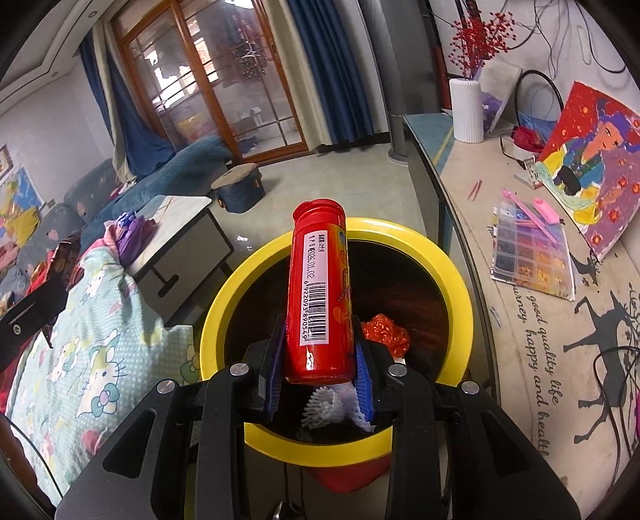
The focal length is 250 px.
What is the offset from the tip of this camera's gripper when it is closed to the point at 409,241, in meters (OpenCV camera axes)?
(0.097, -0.060, 0.124)

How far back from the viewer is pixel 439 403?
62 mm

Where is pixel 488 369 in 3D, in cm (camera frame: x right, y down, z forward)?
(19.7, 12.3, 21.4)

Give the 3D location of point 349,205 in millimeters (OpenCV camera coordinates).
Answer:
(168, -308, 1286)

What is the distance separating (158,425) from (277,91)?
7.681 ft

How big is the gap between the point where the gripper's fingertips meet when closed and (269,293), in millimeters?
200

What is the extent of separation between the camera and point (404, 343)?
13.57 inches

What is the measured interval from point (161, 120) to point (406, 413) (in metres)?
3.08

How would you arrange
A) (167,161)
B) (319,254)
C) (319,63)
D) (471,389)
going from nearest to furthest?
1. (471,389)
2. (319,254)
3. (319,63)
4. (167,161)

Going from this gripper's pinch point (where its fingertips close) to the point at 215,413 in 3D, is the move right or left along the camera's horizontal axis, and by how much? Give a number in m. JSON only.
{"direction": "left", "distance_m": 0.030}

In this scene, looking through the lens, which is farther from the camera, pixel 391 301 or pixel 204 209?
pixel 204 209

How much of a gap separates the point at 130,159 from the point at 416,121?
8.313ft

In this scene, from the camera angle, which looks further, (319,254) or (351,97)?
(351,97)

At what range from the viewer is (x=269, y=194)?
1.65 metres

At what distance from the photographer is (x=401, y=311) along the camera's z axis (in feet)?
1.04

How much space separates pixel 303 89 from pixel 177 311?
5.428 ft

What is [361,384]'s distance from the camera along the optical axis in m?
0.08

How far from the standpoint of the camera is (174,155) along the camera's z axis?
6.353 ft

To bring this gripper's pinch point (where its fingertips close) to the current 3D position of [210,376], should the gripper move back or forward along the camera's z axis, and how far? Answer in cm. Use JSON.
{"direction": "forward", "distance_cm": 7.6}

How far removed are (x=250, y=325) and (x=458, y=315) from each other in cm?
23.7

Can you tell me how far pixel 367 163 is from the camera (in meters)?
1.59

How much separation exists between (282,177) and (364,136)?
72.8 centimetres

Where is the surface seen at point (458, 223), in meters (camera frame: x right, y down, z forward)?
(0.240, -0.068, 0.368)

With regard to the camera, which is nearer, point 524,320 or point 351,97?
point 524,320

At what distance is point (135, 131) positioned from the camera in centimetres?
175.4

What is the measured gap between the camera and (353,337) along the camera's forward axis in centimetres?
9.8

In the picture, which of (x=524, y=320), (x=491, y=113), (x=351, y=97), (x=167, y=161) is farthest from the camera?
(x=167, y=161)
